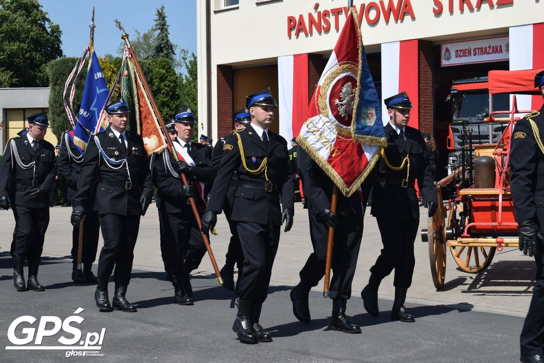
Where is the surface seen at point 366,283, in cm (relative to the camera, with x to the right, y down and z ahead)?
(104, 112, 955)

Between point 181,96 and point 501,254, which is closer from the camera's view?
point 501,254

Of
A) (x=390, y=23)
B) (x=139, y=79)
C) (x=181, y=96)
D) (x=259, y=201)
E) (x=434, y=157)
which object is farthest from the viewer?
(x=181, y=96)

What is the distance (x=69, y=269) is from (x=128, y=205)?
342 centimetres

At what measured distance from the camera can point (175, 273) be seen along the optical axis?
27.8 ft

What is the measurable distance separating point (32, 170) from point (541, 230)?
242 inches

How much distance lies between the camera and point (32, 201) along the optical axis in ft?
31.5

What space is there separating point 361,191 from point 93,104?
5075 millimetres

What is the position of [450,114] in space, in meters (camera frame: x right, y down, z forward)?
(4.82, -1.81, 23.50)

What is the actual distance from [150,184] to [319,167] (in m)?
2.03

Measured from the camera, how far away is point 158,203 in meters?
8.74

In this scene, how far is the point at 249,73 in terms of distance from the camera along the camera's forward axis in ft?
94.8

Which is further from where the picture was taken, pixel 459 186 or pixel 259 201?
pixel 459 186

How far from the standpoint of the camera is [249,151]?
6.91m

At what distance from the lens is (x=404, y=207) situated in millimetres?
7309

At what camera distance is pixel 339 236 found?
7.05 metres

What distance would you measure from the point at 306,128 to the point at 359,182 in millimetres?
644

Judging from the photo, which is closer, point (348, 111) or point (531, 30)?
point (348, 111)

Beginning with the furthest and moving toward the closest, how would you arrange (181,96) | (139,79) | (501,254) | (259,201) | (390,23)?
1. (181,96)
2. (390,23)
3. (501,254)
4. (139,79)
5. (259,201)

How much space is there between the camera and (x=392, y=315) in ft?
24.5

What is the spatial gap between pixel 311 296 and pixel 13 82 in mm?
55110

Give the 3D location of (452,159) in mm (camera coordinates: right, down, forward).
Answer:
(4184, -516, 20094)

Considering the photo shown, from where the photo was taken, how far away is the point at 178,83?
156ft
